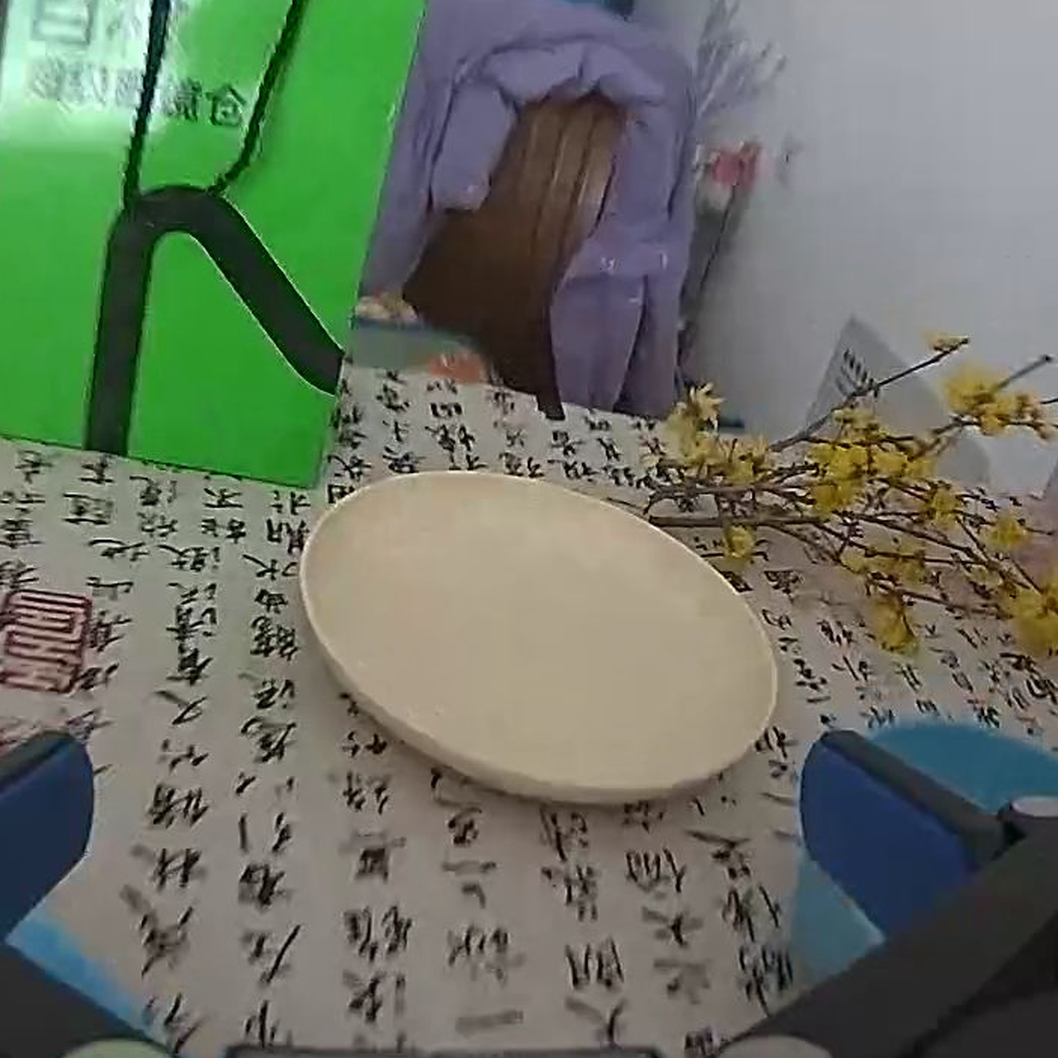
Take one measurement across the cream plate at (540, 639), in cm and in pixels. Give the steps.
Actual size ≈ 19.4 cm
Edge pixels: (306, 543), (763, 734)
Size in the image = √((763 - 306)² + (734 - 543)²) = 495 px
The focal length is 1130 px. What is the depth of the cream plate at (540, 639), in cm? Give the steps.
Depth = focal length × actual size / size in the image = 1130 × 19.4 / 495 = 44.3 cm
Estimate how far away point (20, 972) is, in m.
0.067
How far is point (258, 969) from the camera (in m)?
0.298
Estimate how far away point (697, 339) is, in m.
2.140
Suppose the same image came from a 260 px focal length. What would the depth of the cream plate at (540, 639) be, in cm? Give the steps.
Depth = focal length × actual size / size in the image = 260 × 19.4 / 495 = 10.2 cm
